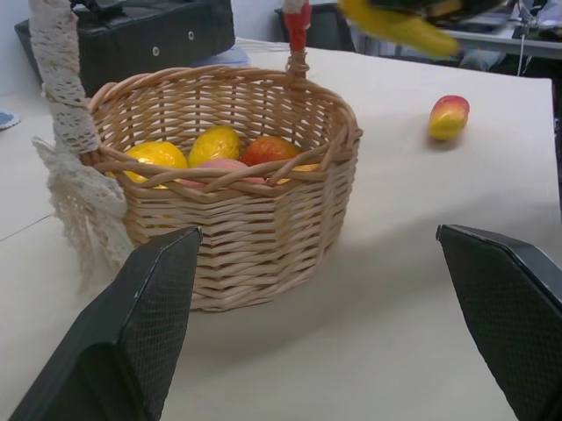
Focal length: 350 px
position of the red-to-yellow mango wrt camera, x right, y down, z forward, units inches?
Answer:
(8.3, -4.6, 16.6)
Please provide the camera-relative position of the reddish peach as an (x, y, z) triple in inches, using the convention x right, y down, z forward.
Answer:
(-0.3, -2.3, 12.5)
